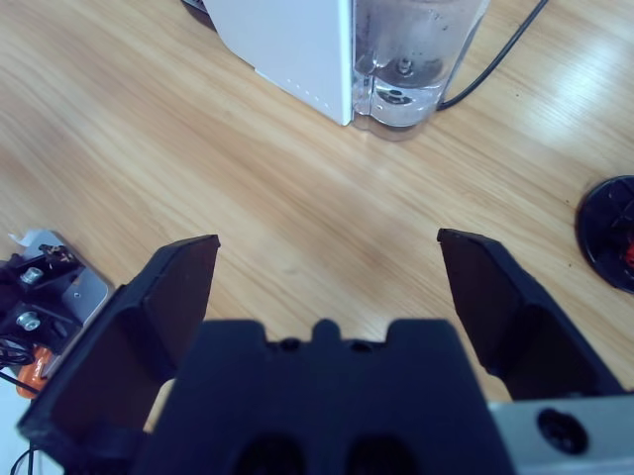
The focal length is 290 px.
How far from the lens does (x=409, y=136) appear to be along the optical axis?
29.1 cm

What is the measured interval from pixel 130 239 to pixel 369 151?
0.851 feet

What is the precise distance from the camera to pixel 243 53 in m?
0.31

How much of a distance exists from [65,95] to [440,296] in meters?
0.48

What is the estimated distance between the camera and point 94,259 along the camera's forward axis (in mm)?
299

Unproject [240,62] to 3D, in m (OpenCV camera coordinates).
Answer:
(-0.096, -0.213, 0.330)

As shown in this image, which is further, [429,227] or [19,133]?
[19,133]

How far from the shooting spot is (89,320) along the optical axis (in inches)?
11.00

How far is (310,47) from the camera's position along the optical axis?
0.23 m

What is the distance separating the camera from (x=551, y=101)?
0.956 ft

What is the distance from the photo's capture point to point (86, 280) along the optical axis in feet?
0.94

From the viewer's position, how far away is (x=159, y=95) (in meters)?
0.33

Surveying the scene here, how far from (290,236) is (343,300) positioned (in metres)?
0.08

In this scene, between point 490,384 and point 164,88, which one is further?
point 164,88

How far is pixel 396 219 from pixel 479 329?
19.8 centimetres

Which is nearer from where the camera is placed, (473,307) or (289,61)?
(473,307)

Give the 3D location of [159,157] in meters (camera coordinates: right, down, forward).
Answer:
(-0.178, -0.101, 0.315)

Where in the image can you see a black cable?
[499,56]
